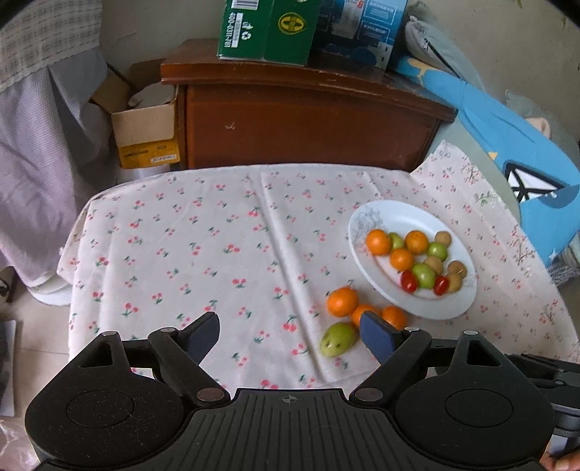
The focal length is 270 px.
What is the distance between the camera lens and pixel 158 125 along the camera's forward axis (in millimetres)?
425

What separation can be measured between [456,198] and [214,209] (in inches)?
16.30

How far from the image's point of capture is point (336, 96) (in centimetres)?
35.2

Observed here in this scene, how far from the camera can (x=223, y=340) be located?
235 millimetres

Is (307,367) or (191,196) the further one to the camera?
(191,196)

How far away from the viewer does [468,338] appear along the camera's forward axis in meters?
0.080

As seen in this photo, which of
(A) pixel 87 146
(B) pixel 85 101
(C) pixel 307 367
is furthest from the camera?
(A) pixel 87 146

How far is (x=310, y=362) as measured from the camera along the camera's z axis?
0.773ft

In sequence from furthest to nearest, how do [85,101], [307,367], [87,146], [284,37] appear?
1. [87,146]
2. [85,101]
3. [284,37]
4. [307,367]

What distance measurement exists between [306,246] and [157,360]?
0.857 feet

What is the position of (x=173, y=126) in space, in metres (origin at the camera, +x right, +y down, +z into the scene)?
(-0.221, -0.234, 0.440)

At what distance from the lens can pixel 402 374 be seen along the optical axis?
2.60 inches

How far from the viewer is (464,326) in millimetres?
287

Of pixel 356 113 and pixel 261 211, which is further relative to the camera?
pixel 356 113

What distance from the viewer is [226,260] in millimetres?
295

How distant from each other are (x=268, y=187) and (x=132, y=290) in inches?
9.18

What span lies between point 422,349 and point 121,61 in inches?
33.10

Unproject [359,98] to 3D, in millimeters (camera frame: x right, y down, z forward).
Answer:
(105, -233, 359)

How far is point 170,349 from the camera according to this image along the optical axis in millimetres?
81

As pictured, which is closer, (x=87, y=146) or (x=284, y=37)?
(x=284, y=37)

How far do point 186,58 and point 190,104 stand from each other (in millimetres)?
70

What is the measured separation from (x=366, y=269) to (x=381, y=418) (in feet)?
0.852

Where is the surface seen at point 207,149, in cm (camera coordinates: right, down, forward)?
(-12.4, -15.1, 37.2)
